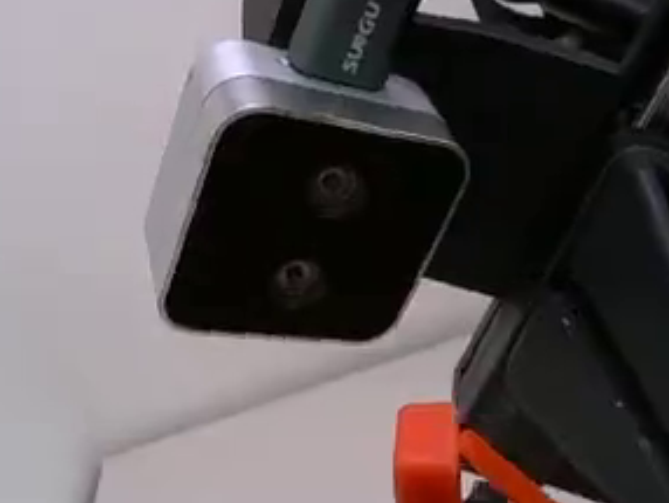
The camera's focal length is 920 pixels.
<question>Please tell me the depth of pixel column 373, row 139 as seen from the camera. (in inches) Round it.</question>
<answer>5in</answer>
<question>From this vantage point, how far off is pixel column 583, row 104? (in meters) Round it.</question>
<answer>0.15m</answer>
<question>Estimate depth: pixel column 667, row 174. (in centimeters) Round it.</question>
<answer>13cm</answer>
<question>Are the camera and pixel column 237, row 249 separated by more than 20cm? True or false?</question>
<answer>false</answer>
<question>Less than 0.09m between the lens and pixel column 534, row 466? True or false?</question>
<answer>false</answer>
